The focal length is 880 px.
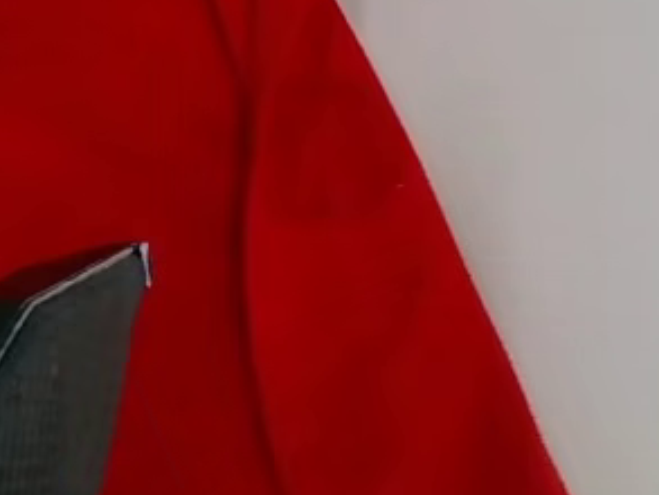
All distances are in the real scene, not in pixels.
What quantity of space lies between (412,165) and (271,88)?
1.50 inches

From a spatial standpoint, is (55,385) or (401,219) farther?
(401,219)

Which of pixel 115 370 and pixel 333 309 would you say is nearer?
pixel 115 370

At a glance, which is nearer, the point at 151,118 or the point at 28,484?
the point at 28,484

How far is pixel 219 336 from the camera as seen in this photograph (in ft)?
0.540

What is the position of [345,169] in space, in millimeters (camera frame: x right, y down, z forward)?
(3, -16, 179)

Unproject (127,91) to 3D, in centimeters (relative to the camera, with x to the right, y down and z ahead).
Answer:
(-4.4, -3.4, 19.7)

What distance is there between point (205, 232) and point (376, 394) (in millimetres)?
49

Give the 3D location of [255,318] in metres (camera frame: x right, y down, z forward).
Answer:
(-0.013, 0.013, 0.164)

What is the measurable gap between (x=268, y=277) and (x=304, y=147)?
0.101 feet

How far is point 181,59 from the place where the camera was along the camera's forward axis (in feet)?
0.663

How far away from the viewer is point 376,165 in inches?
7.01

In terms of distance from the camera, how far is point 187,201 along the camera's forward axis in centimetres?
18.2

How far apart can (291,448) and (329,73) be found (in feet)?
0.273

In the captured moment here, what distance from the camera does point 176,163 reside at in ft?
0.613

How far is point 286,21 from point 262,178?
0.147 feet

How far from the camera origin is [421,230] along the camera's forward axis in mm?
169

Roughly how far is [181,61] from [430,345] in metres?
0.091

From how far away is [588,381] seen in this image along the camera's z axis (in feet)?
0.525

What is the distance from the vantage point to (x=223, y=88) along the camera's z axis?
0.198 m

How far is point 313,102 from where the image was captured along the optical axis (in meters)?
0.189
